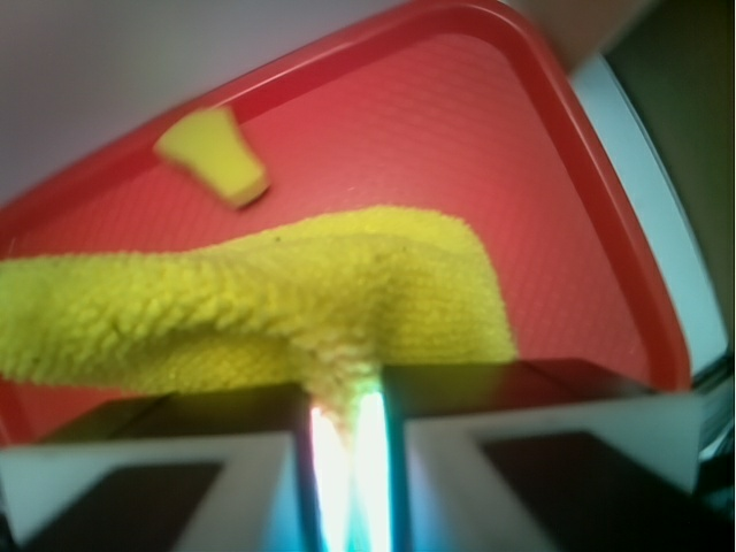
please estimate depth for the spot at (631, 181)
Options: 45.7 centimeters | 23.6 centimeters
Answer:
23.6 centimeters
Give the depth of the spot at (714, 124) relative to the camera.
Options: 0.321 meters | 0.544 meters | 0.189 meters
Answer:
0.189 meters
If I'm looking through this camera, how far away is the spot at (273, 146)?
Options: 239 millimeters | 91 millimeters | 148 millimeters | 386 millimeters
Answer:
239 millimeters
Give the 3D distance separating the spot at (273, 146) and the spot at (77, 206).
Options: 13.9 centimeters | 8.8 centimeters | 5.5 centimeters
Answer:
13.9 centimeters
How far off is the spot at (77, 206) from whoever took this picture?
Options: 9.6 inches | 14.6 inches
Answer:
9.6 inches
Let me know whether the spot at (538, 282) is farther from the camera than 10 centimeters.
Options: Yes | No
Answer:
Yes
